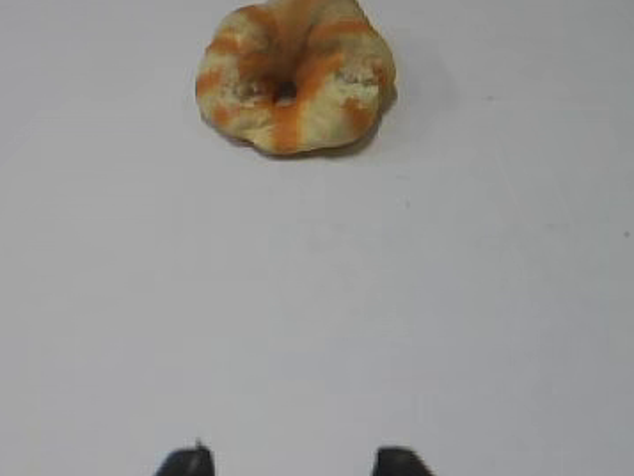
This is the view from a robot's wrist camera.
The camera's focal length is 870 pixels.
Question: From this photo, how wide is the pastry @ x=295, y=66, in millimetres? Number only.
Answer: 97

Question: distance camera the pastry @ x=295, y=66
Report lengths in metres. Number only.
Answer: 0.451

